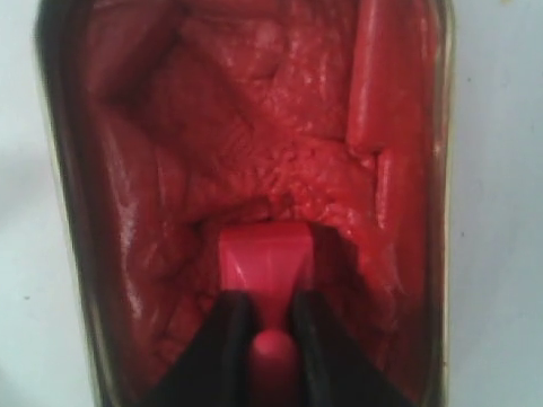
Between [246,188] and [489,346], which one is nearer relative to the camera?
[246,188]

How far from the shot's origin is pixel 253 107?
129 mm

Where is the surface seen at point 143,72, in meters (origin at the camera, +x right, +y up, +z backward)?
(-0.029, 0.029, -0.125)

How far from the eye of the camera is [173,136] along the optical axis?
0.13 meters

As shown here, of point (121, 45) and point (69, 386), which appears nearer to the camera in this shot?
point (121, 45)

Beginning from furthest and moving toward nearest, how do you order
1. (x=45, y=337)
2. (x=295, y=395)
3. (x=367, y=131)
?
1. (x=45, y=337)
2. (x=367, y=131)
3. (x=295, y=395)

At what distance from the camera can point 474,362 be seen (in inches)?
6.27

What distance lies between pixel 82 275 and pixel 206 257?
3.0 cm

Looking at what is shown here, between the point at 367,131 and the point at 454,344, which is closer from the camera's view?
the point at 367,131

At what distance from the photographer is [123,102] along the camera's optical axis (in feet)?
0.41

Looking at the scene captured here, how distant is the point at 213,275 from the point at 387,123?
2.16 inches

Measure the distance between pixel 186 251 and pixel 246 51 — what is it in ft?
0.16

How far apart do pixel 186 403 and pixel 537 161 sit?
11.3 centimetres

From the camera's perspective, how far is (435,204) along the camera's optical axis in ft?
0.45

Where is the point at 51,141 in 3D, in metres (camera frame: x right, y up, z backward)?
(-0.052, 0.015, -0.132)

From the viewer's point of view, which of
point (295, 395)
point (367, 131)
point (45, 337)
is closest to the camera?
point (295, 395)

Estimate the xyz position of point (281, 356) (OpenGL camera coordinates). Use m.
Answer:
(0.002, -0.028, -0.100)

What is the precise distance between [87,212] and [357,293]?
0.07 meters

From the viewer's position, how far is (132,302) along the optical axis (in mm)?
132

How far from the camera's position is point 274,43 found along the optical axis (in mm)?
125

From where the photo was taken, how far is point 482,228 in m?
0.15

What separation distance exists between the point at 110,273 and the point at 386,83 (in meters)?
0.08

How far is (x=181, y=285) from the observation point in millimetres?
134
